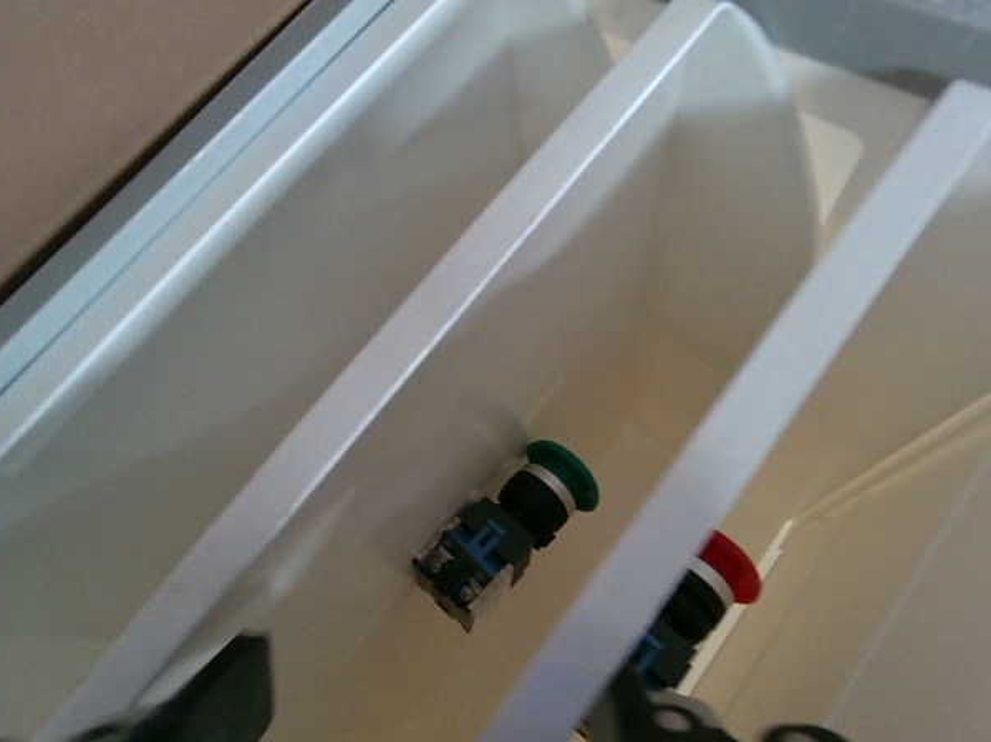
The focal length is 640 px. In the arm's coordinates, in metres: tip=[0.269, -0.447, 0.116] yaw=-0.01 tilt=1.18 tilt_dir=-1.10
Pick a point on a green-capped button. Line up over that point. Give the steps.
Green-capped button: at (512, 530)
Where the gripper would land: (318, 548)
Offset right in the image: about 0.063 m
Offset up in the image: about -0.079 m, ignoring height (the point only appears above the landing spot because of the viewpoint)
Image right, in the arm's axes = (cos(yaw), sin(yaw)) = (cos(-0.01), sin(-0.01)) = (1.000, -0.010)
Image up, in the arm's axes = (-sin(yaw), cos(yaw)) = (0.010, 1.000)
Move = offset right * image right + offset up * image up = 0.063 * (1.000, -0.010) + (-0.079) * (0.010, 1.000) = (0.062, -0.080) m
Target = tip + move = (0.269, -0.447) + (0.062, -0.080) = (0.331, -0.527) m
Length of the move = sqrt(0.062^2 + (-0.080)^2) = 0.101 m
Lined up before moving (within 0.02 m)? 0.101 >= 0.02, so no
